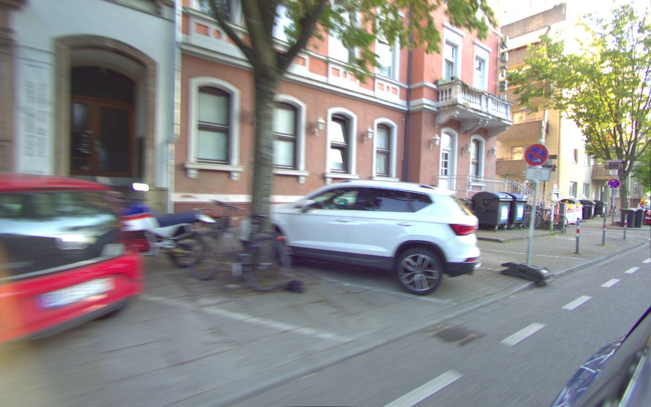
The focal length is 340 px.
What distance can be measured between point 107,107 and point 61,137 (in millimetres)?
1329

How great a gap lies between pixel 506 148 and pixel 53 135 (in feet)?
99.1

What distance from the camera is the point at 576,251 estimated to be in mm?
9210

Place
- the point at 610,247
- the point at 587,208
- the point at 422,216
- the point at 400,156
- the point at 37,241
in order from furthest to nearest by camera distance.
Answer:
the point at 587,208
the point at 400,156
the point at 610,247
the point at 422,216
the point at 37,241

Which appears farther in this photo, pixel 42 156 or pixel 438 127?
pixel 438 127

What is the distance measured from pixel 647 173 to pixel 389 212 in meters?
44.2

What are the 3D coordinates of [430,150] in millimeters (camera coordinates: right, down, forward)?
(4496, -1955, 13884)

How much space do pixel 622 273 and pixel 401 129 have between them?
8.63m

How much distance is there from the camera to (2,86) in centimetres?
647

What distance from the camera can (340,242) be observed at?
215 inches

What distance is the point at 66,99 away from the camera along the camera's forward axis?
23.5 ft

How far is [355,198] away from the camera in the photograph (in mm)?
5445

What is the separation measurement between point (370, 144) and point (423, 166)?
8.39ft

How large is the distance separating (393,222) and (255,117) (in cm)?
252

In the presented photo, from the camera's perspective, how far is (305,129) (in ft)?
35.8

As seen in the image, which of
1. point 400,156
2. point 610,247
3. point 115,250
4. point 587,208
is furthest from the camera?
point 587,208

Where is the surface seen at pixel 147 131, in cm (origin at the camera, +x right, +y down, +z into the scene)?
(-419, -158, 812)

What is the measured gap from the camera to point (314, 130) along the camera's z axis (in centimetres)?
1114

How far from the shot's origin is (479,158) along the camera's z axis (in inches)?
655

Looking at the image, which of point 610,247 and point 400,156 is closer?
point 610,247

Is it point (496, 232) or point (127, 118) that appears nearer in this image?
point (127, 118)

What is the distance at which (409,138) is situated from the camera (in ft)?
46.1

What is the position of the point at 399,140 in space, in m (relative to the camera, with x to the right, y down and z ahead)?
(3.21, -2.34, 13.81)
